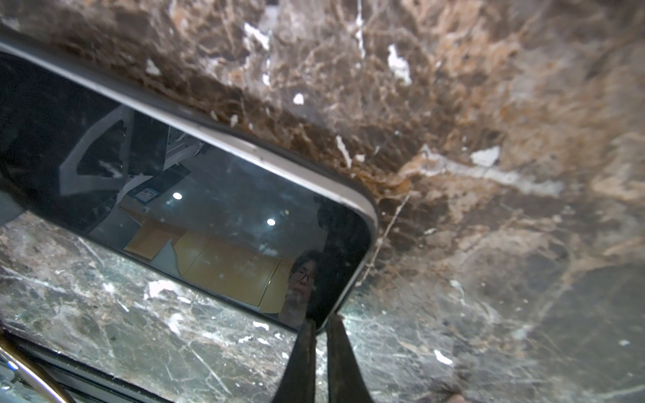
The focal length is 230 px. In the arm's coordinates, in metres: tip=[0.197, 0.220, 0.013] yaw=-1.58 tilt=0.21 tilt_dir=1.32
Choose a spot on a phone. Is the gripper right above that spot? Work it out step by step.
Phone: pixel (227, 213)
Spot straight below the gripper: (324, 308)
Error right in the image ≈ -0.036 m
Error up in the image ≈ 0.046 m
Image right, in the arm's axes = (cos(yaw), sin(yaw)) = (cos(-1.58), sin(-1.58)) = (-0.009, -1.000)
Image up, in the arm's axes = (-sin(yaw), cos(yaw)) = (1.000, -0.009)
Move = error right · image right + error up · image up = -0.036 · (-0.009, -1.000) + 0.046 · (1.000, -0.009) = (0.046, 0.036) m
Target = tip + move = (0.197, 0.220) + (0.046, 0.036) = (0.243, 0.256) m
Length of the move = √(0.046² + 0.036²) = 0.058 m
Lined up (within 0.02 m)? 0.058 ≥ 0.02, so no
